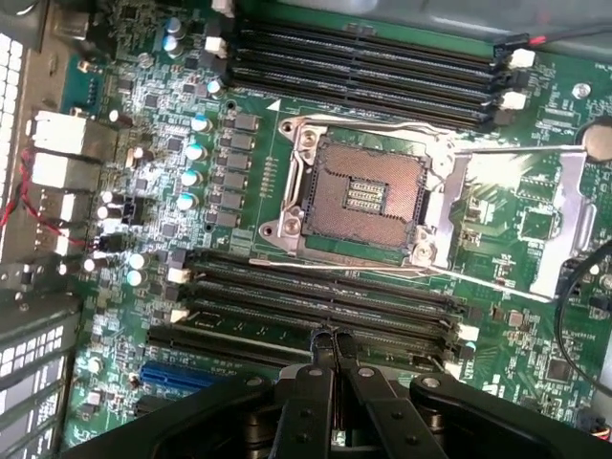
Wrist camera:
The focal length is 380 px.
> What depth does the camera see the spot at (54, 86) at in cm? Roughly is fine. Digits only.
18
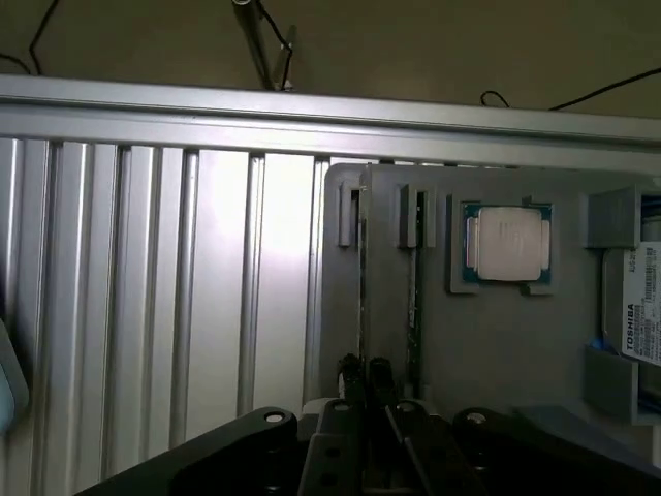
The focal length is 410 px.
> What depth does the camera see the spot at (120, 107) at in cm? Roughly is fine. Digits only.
24
